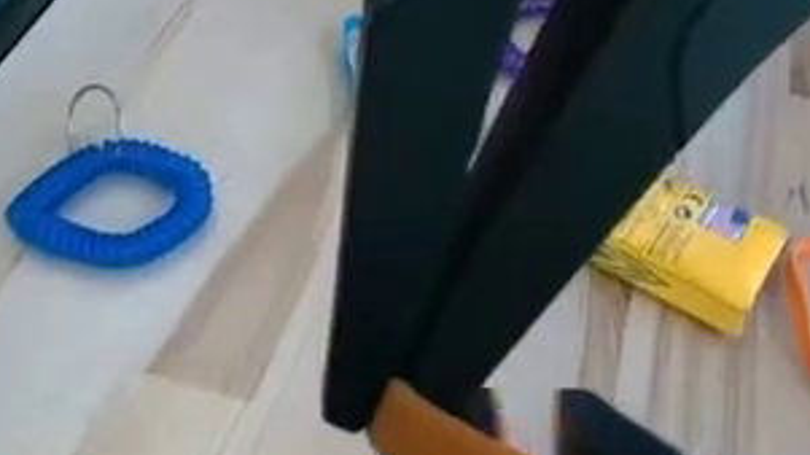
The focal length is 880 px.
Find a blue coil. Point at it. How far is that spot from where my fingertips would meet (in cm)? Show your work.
Where the fingertips would meet: pixel (544, 419), depth ≈ 10.9 cm
Blue coil: pixel (108, 251), depth ≈ 25.0 cm
Forward = object depth - fingertip depth = 25.0 - 10.9 = 14.1 cm
Right of the fingertips ≈ -11.1 cm
Down from the fingertips ≈ -2.4 cm
Straight-line distance = sqrt(forward^2 + right^2 + down^2) = sqrt(14.1^2 + (-11.1)^2 + (-2.4)^2) = 18.1 cm
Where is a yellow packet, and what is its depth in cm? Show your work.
Pixel: (690, 246)
Edge pixels: (664, 301), (714, 196)
Apparent size = sqrt((714 - 664)^2 + (301 - 196)^2) = 116 px
Physical size ≈ 3.7 cm
Distance = focal length * physical size / apparent size = 880 * 3.7 / 116 = 28.1 cm
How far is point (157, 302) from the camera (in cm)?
25.0
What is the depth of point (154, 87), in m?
0.300
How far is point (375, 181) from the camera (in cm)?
7.2
